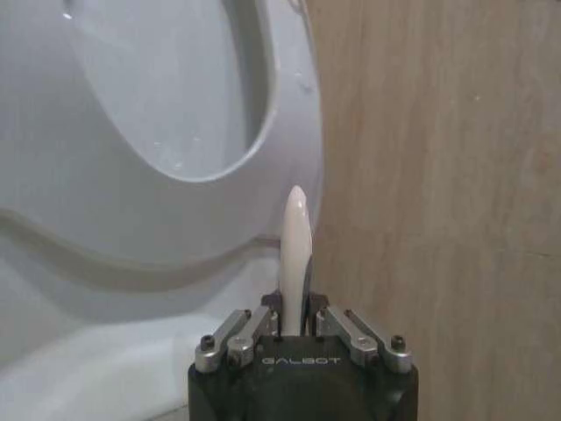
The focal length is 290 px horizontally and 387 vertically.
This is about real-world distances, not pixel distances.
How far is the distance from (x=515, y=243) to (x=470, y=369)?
188 millimetres

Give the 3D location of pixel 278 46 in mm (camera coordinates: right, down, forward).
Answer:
(-7, -150, 342)

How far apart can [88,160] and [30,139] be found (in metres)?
0.031

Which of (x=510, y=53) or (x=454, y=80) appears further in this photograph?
(x=454, y=80)

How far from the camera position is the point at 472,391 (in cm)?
51.5

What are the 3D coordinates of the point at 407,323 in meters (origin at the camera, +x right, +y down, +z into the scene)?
(0.260, 0.173, 0.600)

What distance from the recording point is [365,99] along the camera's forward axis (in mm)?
697

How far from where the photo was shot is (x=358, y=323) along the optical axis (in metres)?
0.152

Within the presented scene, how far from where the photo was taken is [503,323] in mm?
491

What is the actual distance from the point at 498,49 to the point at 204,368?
65.2 cm

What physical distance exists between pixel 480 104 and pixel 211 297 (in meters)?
0.548

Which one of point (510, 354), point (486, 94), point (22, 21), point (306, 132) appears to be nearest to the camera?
point (22, 21)

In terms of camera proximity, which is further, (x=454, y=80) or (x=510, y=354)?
(x=454, y=80)

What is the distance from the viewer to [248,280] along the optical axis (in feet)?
1.103

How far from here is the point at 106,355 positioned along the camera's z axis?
23.5cm

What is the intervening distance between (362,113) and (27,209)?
0.654 meters

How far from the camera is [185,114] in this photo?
33.5cm

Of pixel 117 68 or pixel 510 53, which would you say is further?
pixel 510 53

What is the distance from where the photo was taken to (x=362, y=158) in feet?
2.271

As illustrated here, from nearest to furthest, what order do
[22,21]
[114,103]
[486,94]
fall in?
[22,21]
[114,103]
[486,94]

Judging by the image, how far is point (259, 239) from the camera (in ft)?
1.090

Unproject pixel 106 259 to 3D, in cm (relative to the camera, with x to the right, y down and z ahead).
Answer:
(-14.2, 2.7, 22.8)

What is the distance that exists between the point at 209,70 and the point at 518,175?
524 millimetres
